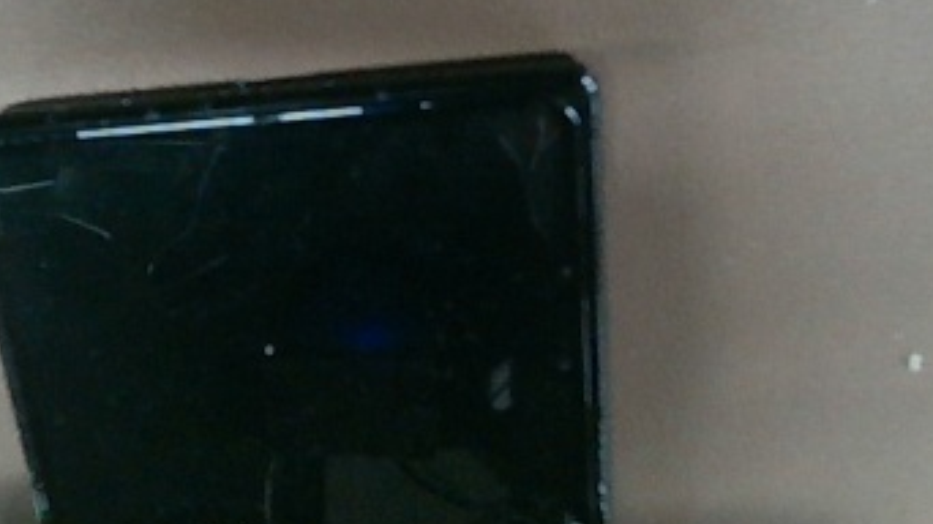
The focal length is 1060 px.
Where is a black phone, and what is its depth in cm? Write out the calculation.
Location: (298, 307)
Endpoints: (33, 479), (603, 459)
Span in the image = √((603 - 33)² + (479 - 459)²) = 570 px
True span ≈ 6.9 cm
Distance from the camera = focal length × true span / span in the image = 1060 × 6.9 / 570 = 12.8 cm
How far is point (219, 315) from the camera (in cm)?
12.0
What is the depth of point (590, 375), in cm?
12.4
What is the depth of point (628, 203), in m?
0.13
